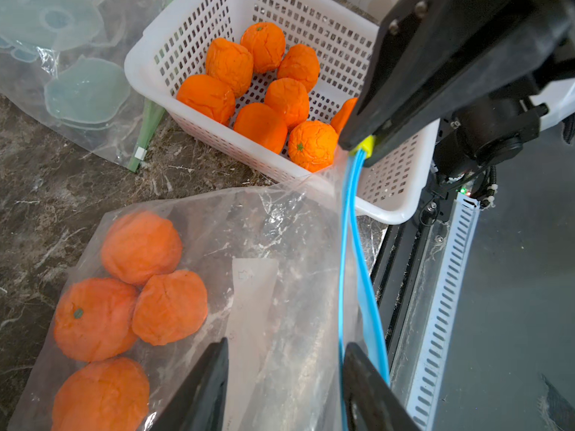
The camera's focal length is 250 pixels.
the surface at column 139, row 184 distance from the yellow slider seen at column 366, row 146: 12.1 in
distance from the surface at column 203, row 202 to the surface at column 385, row 78: 10.1 in
measured depth of the yellow slider seen at column 366, row 146: 4.9 in
range the surface at column 492, row 82 to the surface at column 70, row 244: 15.6 in
the surface at column 139, row 184 depth value: 12.8 in
depth excess of the surface at column 70, row 244 over the surface at column 382, row 33: 5.9 in
